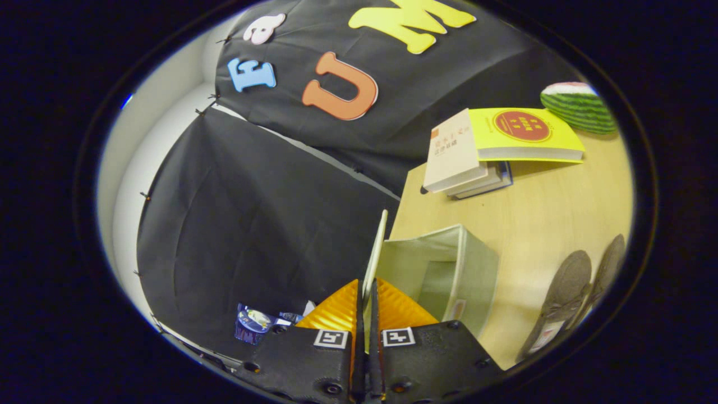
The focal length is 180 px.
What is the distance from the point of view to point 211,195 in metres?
0.75

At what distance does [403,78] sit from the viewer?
18.04 inches

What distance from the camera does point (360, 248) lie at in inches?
39.10

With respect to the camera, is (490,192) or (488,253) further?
(490,192)

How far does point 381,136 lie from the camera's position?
74.7cm

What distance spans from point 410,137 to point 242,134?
94.4cm

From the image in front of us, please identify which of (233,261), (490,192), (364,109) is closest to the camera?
(490,192)

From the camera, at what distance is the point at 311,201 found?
3.029 ft

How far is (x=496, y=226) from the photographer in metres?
0.33

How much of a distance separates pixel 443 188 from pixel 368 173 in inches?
26.01

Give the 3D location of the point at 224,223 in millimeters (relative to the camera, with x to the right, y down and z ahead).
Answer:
(-742, 82, 763)

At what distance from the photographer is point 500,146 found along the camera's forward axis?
10.18 inches

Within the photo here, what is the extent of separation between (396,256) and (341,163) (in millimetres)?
801

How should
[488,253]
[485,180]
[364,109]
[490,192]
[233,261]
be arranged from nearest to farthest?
[488,253] → [485,180] → [490,192] → [364,109] → [233,261]

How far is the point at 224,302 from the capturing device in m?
0.66

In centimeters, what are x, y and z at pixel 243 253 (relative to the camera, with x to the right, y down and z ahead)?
(-63.9, 26.3, 78.6)

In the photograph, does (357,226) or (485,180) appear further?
(357,226)

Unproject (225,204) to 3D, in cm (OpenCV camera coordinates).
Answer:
(-74.5, -3.0, 77.8)

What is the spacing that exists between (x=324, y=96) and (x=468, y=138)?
607mm

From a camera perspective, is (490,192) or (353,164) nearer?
(490,192)

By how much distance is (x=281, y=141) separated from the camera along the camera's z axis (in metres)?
0.89

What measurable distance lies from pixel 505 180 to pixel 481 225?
13.4cm

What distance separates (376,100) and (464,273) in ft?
2.27
